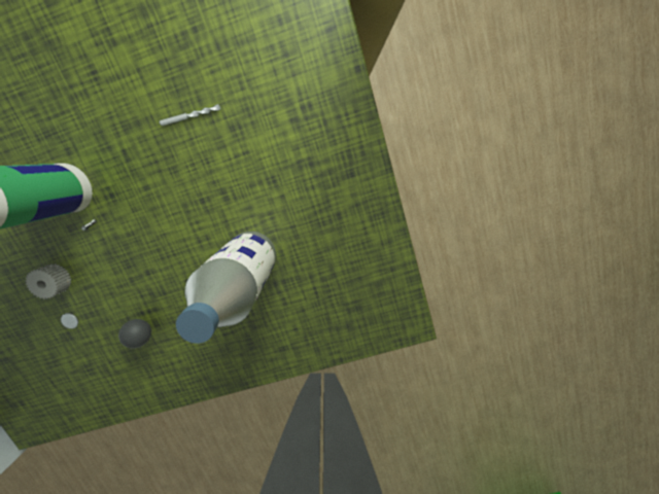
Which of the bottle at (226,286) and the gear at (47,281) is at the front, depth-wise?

the bottle

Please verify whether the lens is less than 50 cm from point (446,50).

no

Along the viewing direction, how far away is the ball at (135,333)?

approx. 43.7 cm

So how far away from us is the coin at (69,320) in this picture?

approx. 47.0 cm

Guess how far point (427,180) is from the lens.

approx. 117.3 cm

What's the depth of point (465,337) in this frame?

approx. 135.0 cm

